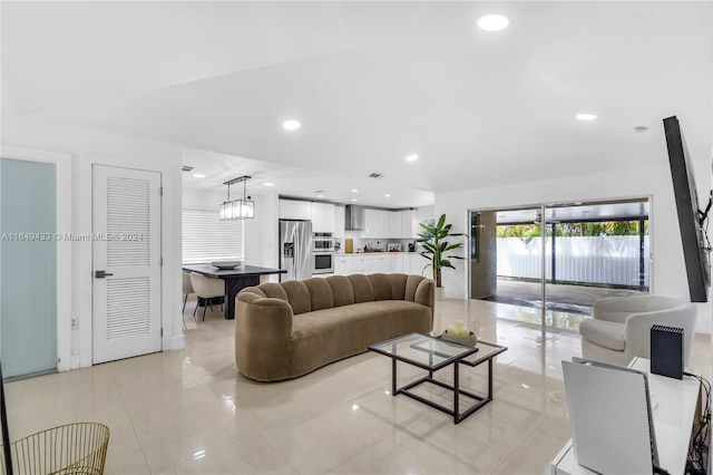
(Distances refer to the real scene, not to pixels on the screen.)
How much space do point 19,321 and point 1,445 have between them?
144 centimetres

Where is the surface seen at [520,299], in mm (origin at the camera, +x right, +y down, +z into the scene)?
(3055, 1149, 6727)

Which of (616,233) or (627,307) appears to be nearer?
(627,307)

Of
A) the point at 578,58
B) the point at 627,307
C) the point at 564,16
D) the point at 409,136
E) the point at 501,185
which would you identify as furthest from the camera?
the point at 501,185

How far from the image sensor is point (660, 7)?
1898 mm

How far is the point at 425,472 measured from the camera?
6.35 feet

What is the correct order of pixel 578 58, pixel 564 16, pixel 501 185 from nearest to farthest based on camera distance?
pixel 564 16
pixel 578 58
pixel 501 185

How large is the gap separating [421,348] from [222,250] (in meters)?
5.83

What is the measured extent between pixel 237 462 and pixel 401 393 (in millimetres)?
1335

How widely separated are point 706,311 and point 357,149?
16.0 feet

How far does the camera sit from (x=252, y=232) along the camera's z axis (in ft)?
26.2

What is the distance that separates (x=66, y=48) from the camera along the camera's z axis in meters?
2.34

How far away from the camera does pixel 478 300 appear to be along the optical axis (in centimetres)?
706

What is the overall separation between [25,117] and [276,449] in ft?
11.5

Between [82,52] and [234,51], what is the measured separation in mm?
971

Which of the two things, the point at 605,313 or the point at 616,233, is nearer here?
the point at 605,313

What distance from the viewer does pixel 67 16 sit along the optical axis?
6.77 ft

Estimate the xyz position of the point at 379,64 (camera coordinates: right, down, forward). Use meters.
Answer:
(0.18, -1.35, 2.82)

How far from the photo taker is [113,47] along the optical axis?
2.35 meters

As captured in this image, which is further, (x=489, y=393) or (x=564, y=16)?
(x=489, y=393)

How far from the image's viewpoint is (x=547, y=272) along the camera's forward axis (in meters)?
6.08

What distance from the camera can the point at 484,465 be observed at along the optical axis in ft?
6.54

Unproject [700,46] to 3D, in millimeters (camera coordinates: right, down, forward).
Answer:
(2104, -1170, 2215)
